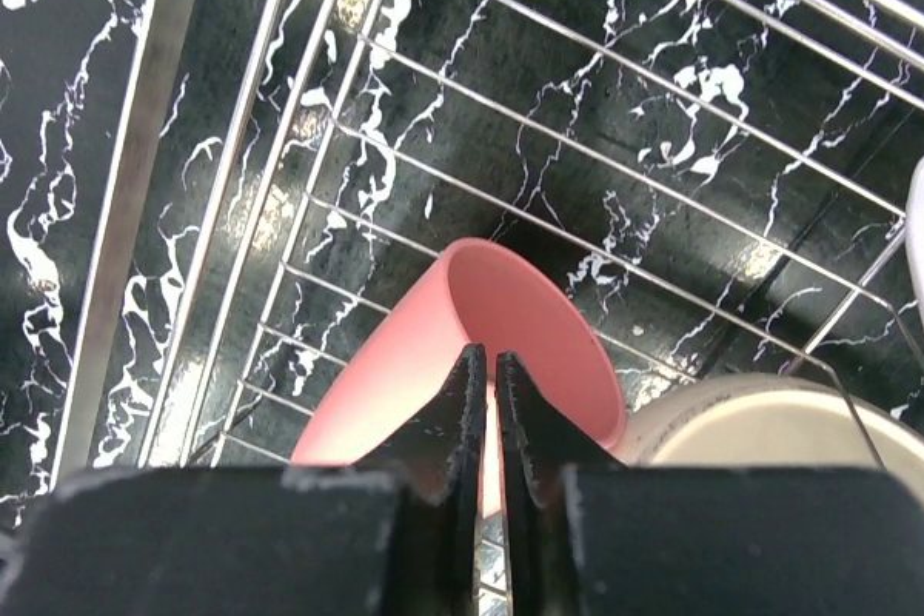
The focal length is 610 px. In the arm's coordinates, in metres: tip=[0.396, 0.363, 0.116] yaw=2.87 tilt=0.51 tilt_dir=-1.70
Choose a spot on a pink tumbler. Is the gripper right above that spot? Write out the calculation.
Pink tumbler: pixel (411, 342)
Where the gripper would land: (509, 263)
Error right in the picture ~ -0.025 m
Error up in the picture ~ -0.008 m
Picture right, in the arm's axes = (cos(yaw), sin(yaw)) = (cos(2.87), sin(2.87)) = (-0.963, 0.268)
Picture up, in the arm's axes = (-sin(yaw), cos(yaw)) = (-0.268, -0.963)
Move = error right * picture right + error up * picture up = -0.025 * (-0.963, 0.268) + (-0.008) * (-0.268, -0.963) = (0.026, 0.001) m
Target = tip + move = (0.396, 0.363) + (0.026, 0.001) = (0.422, 0.364) m
Length of the move = sqrt(0.026**2 + 0.001**2) = 0.026 m
Lined up (within 0.02 m)? 0.026 >= 0.02, so no
